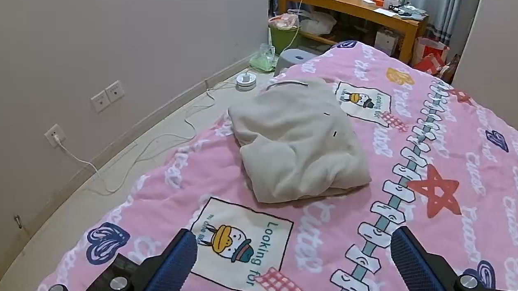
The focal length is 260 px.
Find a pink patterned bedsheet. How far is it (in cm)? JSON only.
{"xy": [300, 283], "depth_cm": 43.7}
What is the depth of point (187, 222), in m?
0.500
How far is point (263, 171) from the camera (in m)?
0.503
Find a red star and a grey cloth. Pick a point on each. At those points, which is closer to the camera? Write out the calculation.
Red star: at (428, 186), depth ≈ 58.3 cm
Grey cloth: at (300, 148), depth ≈ 51.9 cm
Comparison: 51.9 < 58.3
Closer: grey cloth
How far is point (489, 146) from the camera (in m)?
0.696
